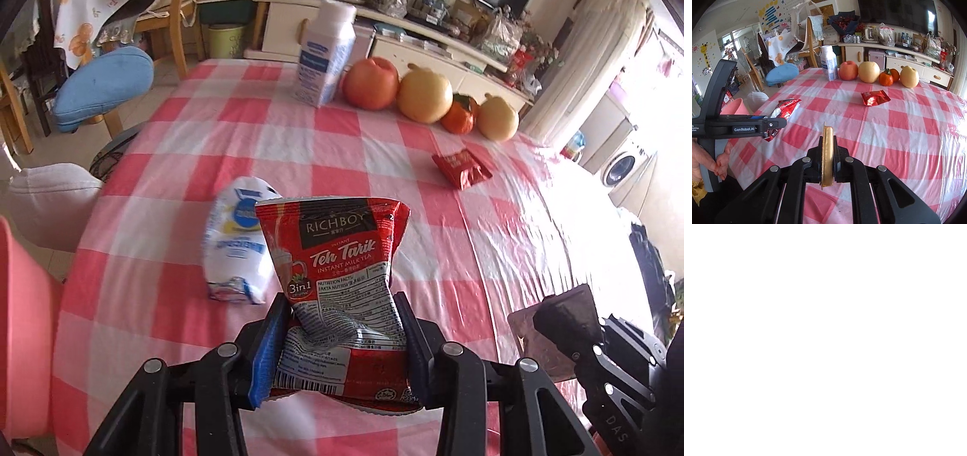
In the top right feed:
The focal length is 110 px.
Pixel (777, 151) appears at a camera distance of 205mm.
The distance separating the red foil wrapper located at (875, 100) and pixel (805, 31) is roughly 1348mm.
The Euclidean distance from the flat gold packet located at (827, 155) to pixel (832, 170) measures 15mm.
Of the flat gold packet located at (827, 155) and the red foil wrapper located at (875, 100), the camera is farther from the red foil wrapper.
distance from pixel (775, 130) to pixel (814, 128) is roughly 97mm
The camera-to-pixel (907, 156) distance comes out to 148mm.
